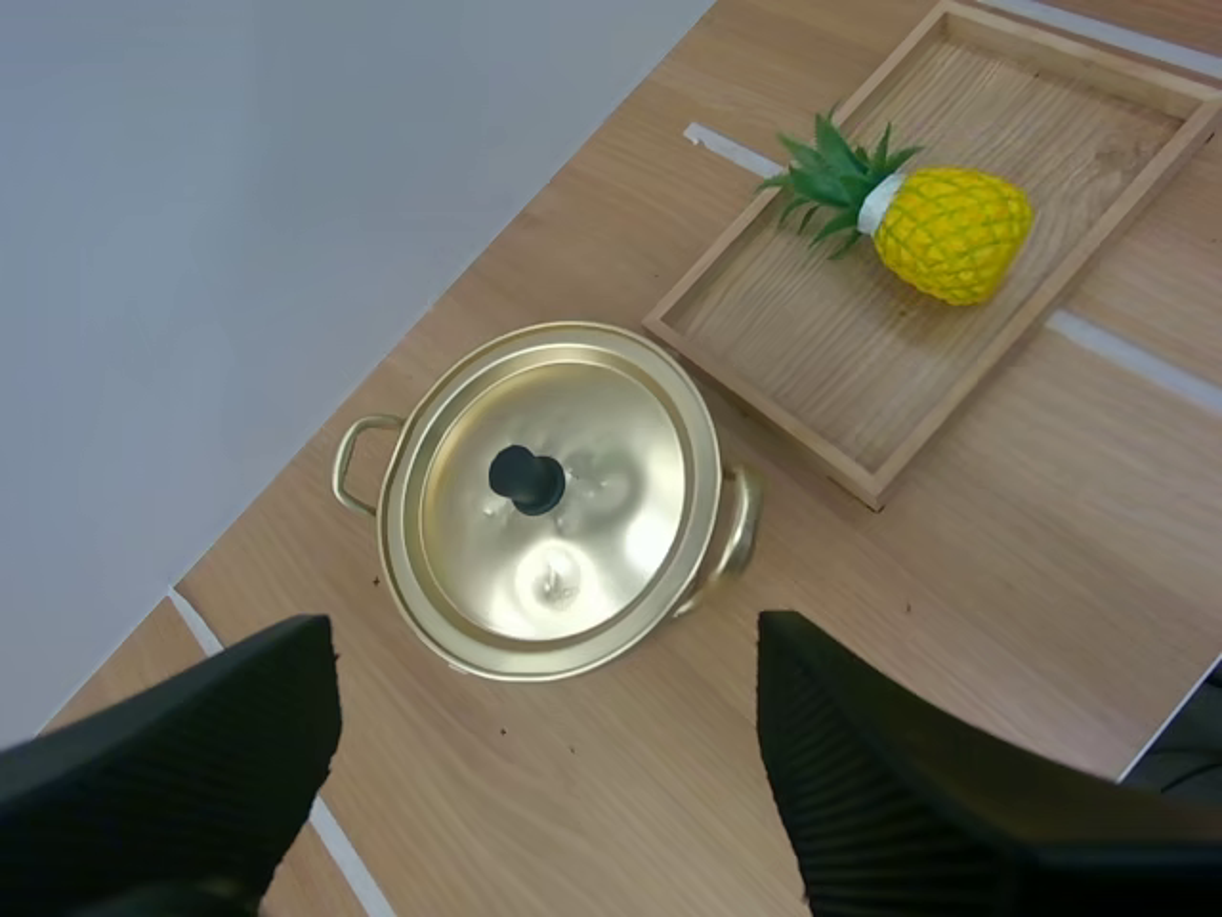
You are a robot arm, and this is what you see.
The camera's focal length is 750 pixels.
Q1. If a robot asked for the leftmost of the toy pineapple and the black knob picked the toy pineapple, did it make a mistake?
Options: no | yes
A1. yes

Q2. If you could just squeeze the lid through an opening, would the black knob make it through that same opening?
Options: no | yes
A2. yes

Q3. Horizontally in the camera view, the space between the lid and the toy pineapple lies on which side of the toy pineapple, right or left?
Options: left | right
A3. left

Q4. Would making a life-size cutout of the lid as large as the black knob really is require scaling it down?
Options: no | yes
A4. yes

